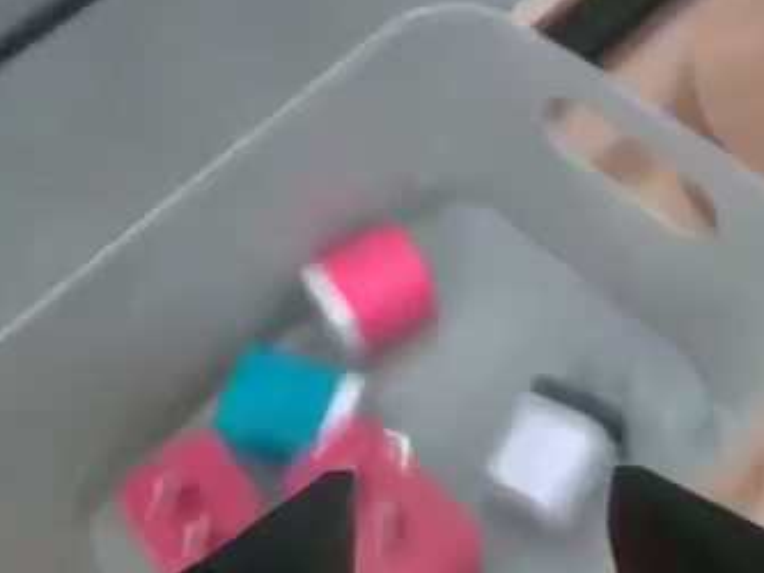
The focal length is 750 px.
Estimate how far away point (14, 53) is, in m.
1.440
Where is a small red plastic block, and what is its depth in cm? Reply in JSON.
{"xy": [186, 493], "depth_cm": 19.1}
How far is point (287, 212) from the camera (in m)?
0.224
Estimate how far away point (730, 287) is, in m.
0.203
